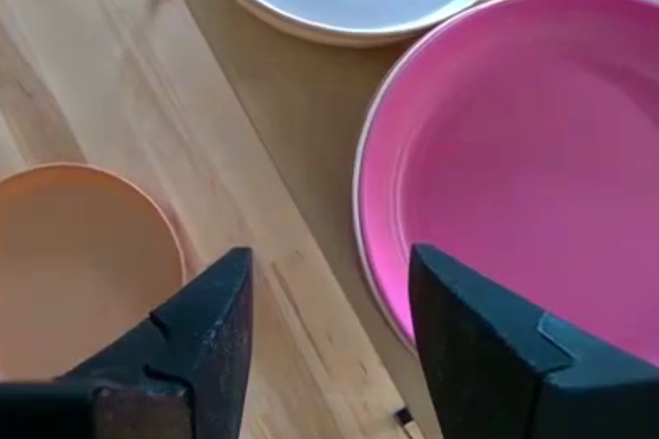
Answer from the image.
Operator: which side of the image does the magenta plate at [584, 166] need to move toward to line up with the gripper?
Robot: left
Operator: do the fingertips overshoot the magenta plate at [584, 166] when the gripper goes 83 mm forward?
Robot: no
